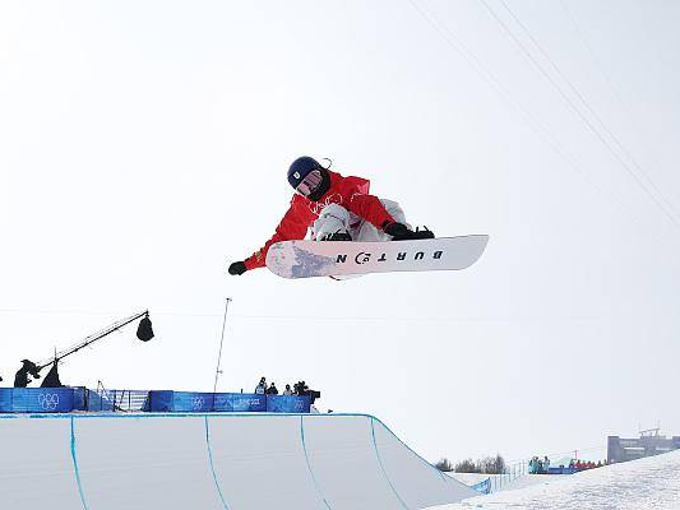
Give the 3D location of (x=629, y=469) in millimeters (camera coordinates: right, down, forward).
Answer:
(2349, 1743, 6279)

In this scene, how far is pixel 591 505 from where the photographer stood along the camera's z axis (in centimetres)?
415

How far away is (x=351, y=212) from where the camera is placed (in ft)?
26.6

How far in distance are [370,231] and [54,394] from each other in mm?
8817

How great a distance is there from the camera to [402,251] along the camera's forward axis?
811 centimetres

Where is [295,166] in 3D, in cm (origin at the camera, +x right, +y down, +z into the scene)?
(-45, -89, 781)

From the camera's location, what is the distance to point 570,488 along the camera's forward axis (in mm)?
4718

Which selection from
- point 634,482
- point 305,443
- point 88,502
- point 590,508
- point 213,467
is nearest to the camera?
point 590,508

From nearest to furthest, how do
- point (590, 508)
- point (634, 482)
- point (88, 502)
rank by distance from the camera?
point (590, 508)
point (634, 482)
point (88, 502)

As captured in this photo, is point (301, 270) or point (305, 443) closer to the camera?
point (301, 270)

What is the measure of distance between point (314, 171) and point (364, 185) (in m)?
0.58

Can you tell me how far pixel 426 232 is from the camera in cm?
812

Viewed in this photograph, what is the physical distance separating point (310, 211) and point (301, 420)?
12.6ft

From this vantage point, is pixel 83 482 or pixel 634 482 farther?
pixel 83 482

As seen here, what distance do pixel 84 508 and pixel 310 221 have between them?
3.62m

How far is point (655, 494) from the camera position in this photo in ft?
16.1

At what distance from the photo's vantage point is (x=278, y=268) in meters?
8.49

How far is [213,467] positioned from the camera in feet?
29.4

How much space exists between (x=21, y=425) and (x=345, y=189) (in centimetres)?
381

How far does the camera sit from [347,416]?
12.0 metres

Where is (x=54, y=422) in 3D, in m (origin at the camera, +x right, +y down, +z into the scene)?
(-2.73, 1.60, 7.40)

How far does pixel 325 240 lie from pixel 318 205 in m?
0.45

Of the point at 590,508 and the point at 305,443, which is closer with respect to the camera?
the point at 590,508
